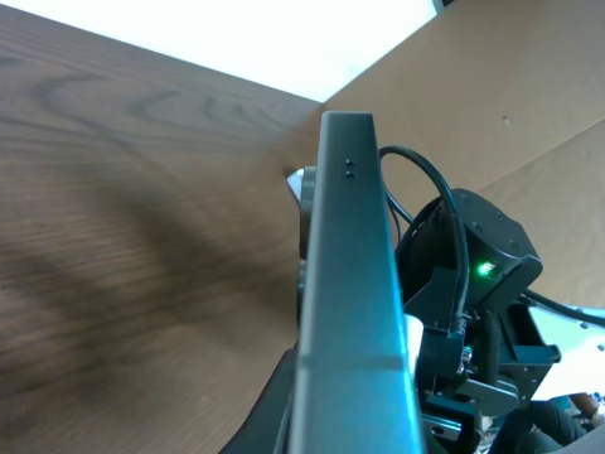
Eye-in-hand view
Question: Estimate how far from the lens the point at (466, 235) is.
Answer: ~20.9 cm

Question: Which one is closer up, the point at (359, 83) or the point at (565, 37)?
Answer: the point at (565, 37)

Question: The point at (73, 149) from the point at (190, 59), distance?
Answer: ~32.8 cm

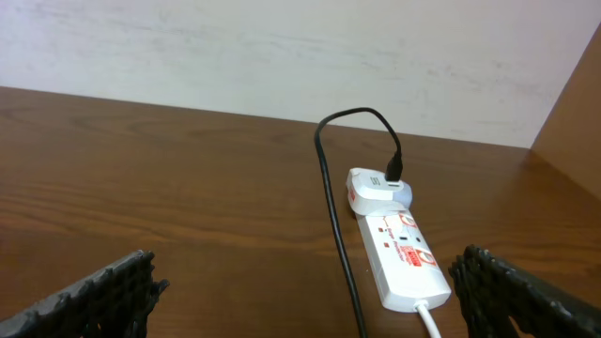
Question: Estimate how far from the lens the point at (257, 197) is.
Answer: ~38.6 cm

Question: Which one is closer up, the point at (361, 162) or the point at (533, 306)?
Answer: the point at (533, 306)

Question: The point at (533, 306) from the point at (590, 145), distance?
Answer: ~65.5 cm

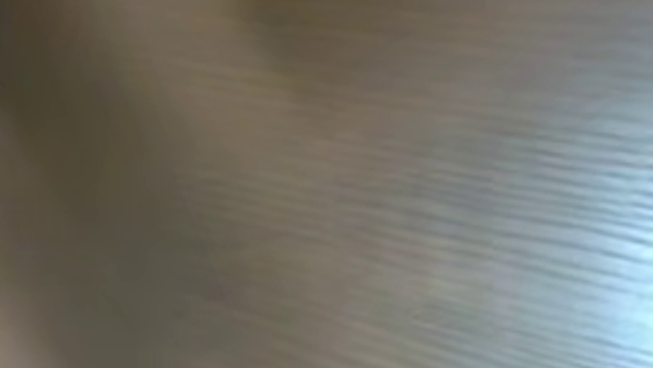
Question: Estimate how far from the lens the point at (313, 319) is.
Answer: ~28.9 cm

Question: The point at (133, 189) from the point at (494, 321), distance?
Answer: ~15.1 cm

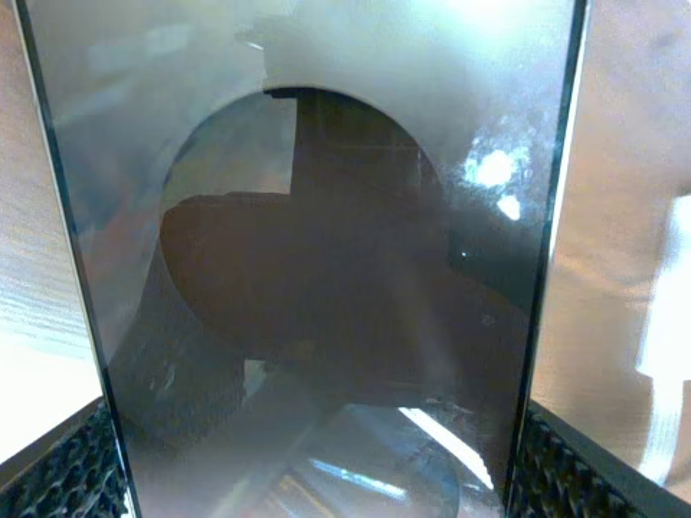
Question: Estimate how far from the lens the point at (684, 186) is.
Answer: ~54.0 cm

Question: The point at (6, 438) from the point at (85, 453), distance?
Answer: ~18.1 cm

